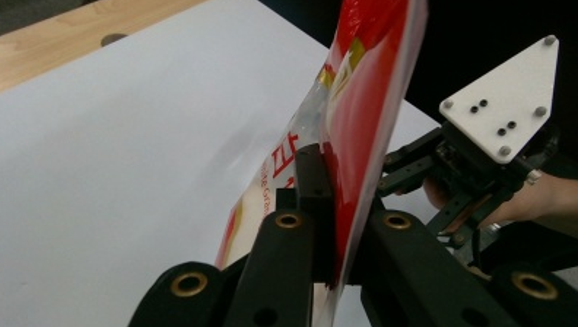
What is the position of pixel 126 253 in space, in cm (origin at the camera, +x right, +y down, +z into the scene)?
(-14.0, 7.7, 27.1)

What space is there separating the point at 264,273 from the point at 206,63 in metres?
0.423

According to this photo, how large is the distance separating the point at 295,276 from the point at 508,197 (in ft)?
0.750

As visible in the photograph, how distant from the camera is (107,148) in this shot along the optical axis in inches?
12.47

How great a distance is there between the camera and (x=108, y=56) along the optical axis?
38.1 centimetres

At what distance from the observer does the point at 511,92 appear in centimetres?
19.3

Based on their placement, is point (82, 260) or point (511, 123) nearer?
point (511, 123)

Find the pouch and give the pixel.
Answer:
(368, 79)

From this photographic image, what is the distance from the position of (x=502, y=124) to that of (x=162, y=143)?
12.04 inches

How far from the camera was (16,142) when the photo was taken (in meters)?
0.289

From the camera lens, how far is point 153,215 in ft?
0.975

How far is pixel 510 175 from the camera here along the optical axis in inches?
7.92

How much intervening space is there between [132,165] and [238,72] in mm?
206

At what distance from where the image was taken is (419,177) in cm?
25.9

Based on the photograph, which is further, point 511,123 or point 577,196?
point 577,196

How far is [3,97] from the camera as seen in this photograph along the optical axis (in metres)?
0.307

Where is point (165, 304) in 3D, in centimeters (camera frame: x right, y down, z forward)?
(-2.1, 2.4, 5.4)

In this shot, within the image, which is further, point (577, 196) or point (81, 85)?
point (81, 85)
